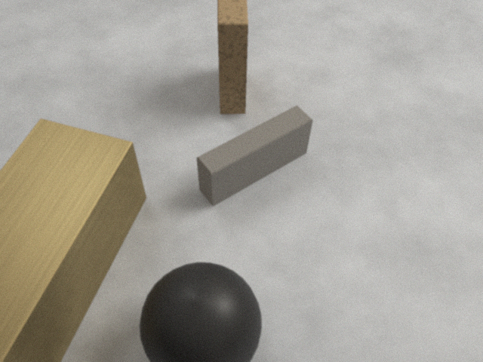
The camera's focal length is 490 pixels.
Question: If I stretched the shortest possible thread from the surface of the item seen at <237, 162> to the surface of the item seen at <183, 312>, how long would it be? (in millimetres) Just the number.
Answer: 65

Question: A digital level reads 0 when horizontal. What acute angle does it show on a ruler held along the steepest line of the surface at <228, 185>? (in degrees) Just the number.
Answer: 90

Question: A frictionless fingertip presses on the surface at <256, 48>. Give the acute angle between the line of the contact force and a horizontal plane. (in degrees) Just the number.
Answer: 90

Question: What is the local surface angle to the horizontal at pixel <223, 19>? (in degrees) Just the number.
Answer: 0

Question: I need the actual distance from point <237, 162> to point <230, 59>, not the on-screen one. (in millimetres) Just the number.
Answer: 84

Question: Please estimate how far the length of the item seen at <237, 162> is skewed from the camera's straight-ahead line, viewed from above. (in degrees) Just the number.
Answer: 53

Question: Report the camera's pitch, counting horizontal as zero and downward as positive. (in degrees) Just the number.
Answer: 54

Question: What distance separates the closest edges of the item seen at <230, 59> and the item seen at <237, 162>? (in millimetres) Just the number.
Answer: 44

